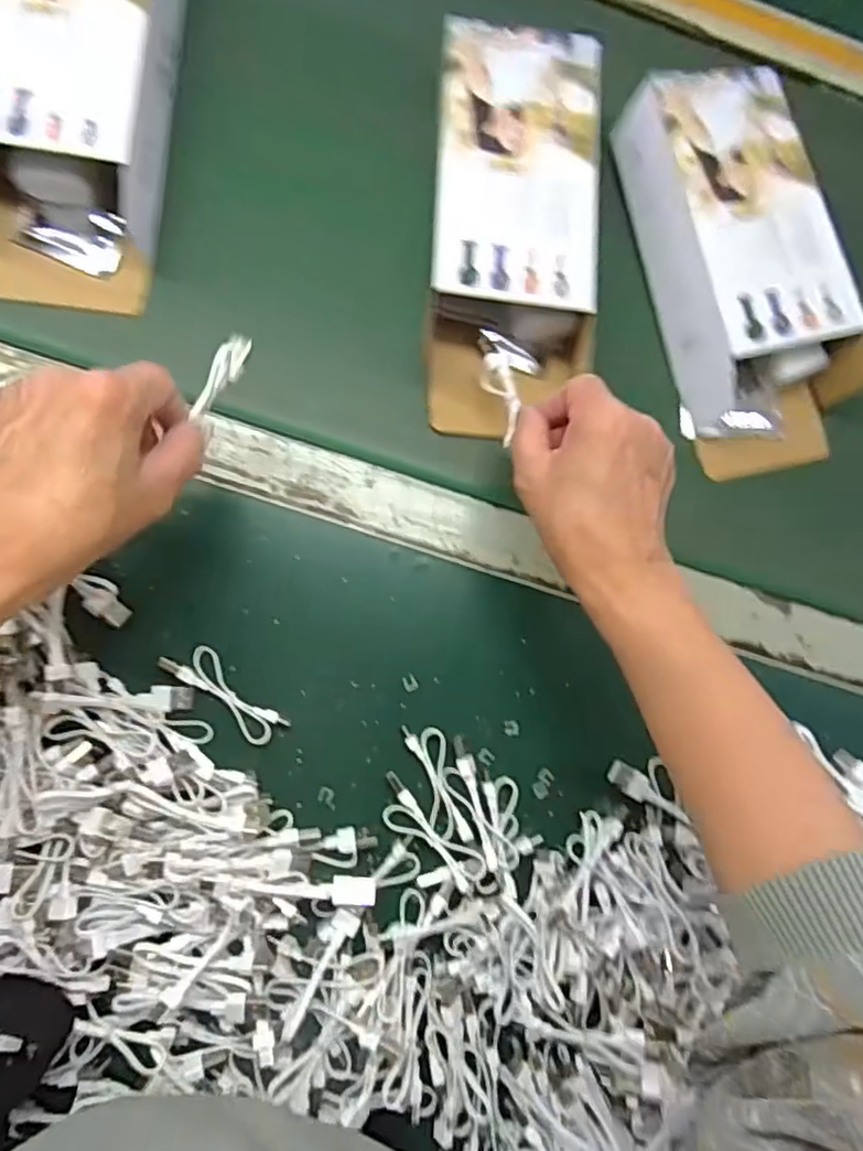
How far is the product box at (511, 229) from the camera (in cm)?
43.9
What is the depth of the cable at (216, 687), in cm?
38.3
